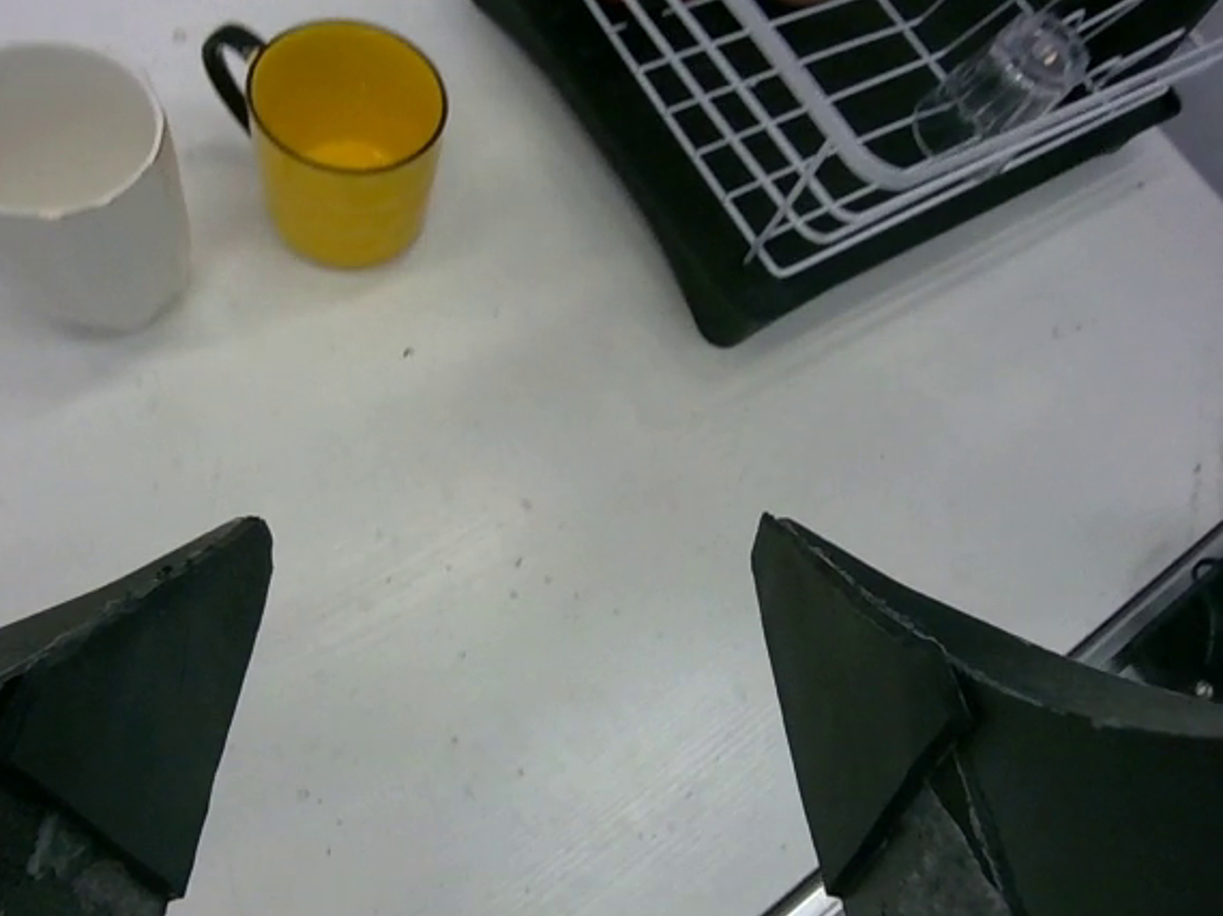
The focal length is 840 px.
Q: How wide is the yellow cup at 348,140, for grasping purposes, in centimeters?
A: Approx. 8.0 centimeters
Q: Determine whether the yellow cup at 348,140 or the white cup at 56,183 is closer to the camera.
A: The white cup
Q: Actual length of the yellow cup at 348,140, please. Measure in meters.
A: Approx. 0.115 meters
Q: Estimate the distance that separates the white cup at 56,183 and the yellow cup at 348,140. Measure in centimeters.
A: Approx. 14.6 centimeters
